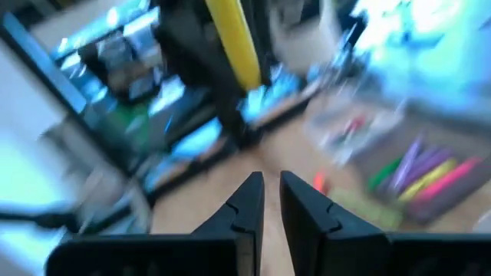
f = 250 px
Say how far the tool tip is from the pink marker near (x=461, y=171). Report lengths in millimetres. A rough figure will do. 429
Left or right: where is the yellow marker near (x=440, y=171) relative to the jaws? right
The yellow marker near (x=440, y=171) — how far ahead of the fingertips along the approach axis? Report lengths in millimetres. A rough figure will do. 263
